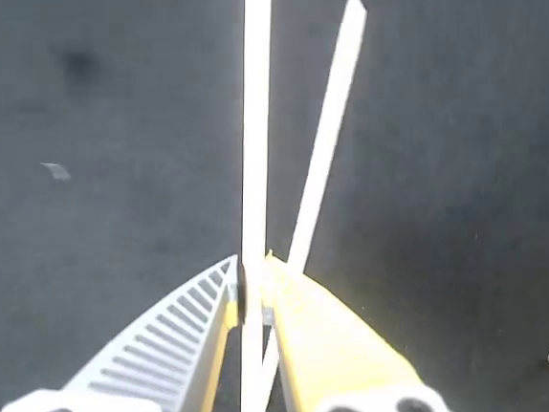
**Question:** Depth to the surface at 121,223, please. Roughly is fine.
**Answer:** About 209 mm

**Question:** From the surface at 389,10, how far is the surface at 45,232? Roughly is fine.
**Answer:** About 192 mm

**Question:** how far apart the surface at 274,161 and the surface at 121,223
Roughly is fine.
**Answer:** About 80 mm

